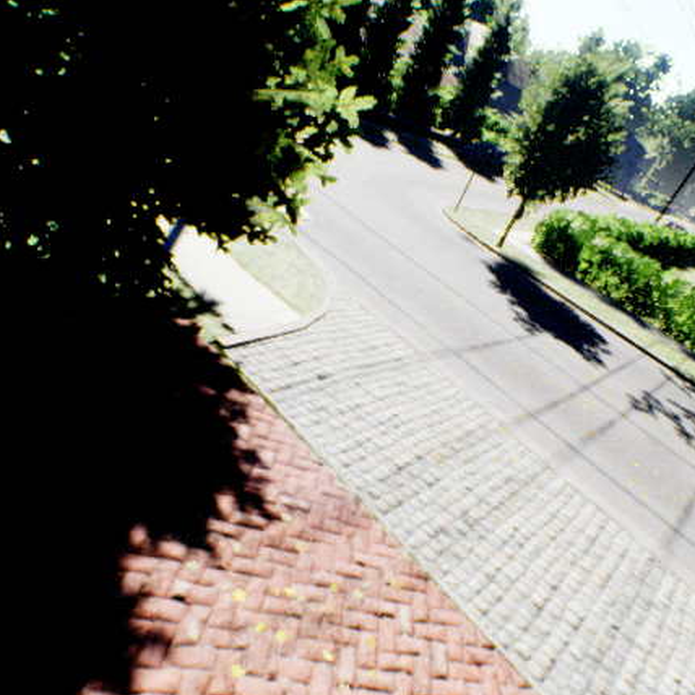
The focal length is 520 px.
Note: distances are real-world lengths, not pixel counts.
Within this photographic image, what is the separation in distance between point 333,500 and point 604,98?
16062 mm

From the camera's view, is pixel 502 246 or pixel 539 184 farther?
pixel 502 246

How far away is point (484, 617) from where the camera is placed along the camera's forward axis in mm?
4901

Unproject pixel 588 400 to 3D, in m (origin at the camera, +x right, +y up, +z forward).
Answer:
(4.90, -1.07, 10.14)

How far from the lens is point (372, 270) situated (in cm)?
1155

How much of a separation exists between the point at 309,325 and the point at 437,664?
17.2 feet

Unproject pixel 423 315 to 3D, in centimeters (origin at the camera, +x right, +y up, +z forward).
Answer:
(156, 64, 1050)

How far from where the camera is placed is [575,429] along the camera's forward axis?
8.86 m

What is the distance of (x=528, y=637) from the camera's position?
4872mm

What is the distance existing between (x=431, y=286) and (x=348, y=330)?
13.5 ft

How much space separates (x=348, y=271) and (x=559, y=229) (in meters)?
11.6

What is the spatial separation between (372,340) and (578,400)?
4.49 metres

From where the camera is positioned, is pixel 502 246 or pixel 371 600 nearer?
pixel 371 600

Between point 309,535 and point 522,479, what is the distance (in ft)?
11.4

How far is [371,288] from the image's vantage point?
1067 centimetres

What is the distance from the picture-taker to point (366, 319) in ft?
30.7

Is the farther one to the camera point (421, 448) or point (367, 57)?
point (367, 57)

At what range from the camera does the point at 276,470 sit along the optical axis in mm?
5432

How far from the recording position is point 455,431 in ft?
24.1

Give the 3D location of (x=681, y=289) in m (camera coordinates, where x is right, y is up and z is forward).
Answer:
(11.48, 1.99, 17.05)

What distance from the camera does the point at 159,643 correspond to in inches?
134

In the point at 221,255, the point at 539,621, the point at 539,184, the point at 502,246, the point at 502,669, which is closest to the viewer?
the point at 502,669

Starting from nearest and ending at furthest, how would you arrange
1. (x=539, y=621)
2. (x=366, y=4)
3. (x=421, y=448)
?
(x=539, y=621), (x=421, y=448), (x=366, y=4)
